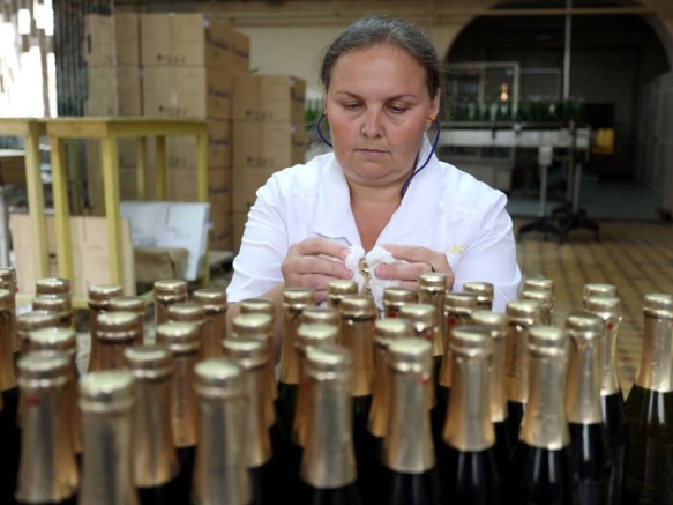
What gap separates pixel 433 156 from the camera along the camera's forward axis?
1.29 m

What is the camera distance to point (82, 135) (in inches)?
100.0

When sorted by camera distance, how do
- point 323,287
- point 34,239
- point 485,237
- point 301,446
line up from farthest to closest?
1. point 34,239
2. point 485,237
3. point 323,287
4. point 301,446

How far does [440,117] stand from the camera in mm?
1345

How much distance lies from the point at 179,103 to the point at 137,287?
1209mm

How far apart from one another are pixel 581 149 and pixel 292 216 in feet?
16.8

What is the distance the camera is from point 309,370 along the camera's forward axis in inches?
16.2

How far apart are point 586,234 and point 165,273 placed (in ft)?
14.1

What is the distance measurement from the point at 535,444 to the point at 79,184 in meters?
3.69

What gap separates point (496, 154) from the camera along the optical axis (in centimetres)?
974

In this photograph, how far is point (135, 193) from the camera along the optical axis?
4249 mm

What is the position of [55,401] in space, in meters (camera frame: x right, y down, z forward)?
(-0.16, 0.09, 0.39)

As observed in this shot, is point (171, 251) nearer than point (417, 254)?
No

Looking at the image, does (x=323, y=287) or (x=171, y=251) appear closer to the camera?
(x=323, y=287)

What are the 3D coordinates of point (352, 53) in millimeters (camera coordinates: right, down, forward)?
(26, -322, 1102)

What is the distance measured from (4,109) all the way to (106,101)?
80cm

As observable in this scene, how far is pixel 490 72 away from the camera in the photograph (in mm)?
12536

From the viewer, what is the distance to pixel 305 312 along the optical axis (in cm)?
54

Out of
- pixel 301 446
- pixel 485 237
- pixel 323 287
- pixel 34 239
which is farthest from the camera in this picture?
pixel 34 239

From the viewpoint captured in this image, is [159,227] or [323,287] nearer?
[323,287]

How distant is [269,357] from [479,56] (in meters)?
13.1

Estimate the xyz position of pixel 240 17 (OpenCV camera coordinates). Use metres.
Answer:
(-1.03, -2.53, 7.32)

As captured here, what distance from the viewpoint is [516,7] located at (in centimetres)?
989
